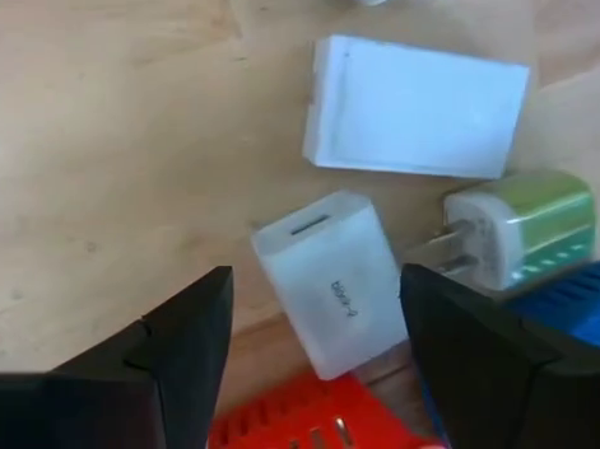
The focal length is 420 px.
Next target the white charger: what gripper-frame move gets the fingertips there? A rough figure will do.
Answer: right: 0 cm, down: 1 cm and forward: 1 cm
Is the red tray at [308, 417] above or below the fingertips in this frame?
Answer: below
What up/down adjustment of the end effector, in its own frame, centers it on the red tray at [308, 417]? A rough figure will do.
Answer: down: 5 cm
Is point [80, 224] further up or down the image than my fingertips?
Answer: up
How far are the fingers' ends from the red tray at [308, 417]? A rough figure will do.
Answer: 5 cm
